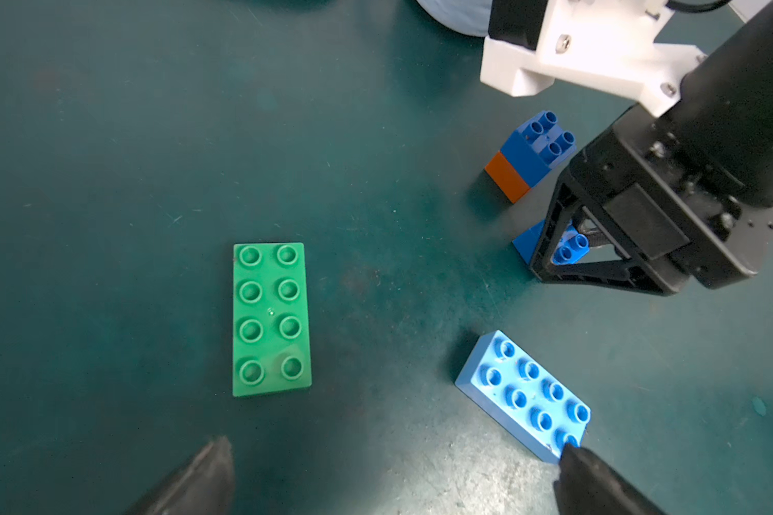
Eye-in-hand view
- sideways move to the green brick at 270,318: Left by 55 mm
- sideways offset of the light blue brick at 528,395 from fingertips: Right by 66 mm
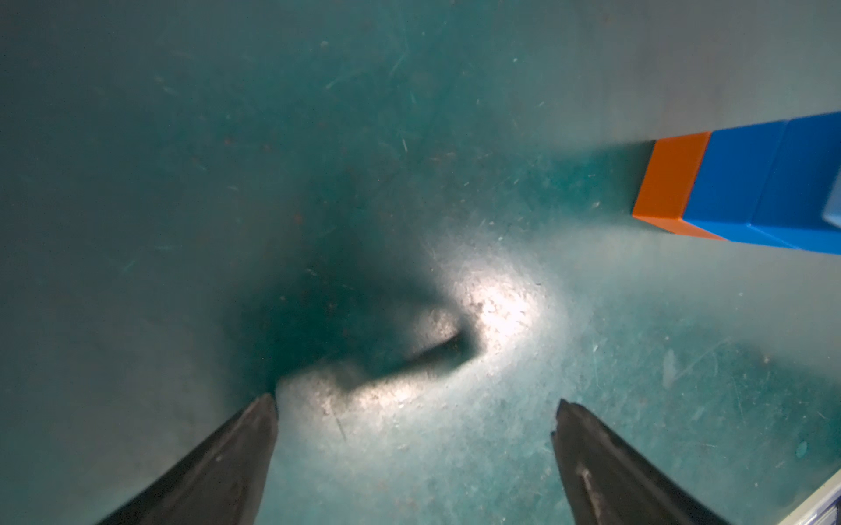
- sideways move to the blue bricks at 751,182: Right by 105 mm
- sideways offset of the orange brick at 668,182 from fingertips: Right by 97 mm
